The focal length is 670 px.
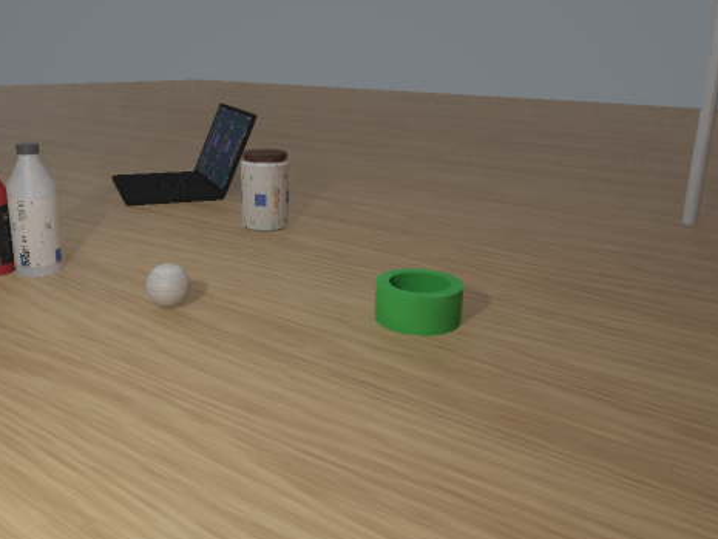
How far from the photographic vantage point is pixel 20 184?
2.962 ft

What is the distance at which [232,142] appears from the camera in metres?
1.501

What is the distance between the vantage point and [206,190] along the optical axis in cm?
148.4

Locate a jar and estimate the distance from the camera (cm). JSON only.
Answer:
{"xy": [264, 190], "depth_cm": 118.4}

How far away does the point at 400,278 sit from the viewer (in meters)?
0.867

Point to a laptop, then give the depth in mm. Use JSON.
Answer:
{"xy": [207, 170], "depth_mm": 1605}

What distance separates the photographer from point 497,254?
1.131m

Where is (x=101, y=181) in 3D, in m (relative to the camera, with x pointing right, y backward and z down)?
(-0.636, -1.613, -0.217)

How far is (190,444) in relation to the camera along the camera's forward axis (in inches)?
22.29

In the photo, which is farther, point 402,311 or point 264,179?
point 264,179

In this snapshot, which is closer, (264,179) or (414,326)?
(414,326)

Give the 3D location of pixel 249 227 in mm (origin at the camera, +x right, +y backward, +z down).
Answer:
(-201, -1213, -76)

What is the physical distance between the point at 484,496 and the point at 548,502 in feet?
0.156

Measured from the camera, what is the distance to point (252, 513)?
0.487 m

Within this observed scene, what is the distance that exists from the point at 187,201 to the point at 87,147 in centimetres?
91.9

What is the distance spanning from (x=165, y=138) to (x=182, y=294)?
1723 mm

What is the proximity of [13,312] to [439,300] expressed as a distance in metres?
0.526

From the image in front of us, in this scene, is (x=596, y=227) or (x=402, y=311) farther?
(x=596, y=227)

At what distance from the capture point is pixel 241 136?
1457 mm
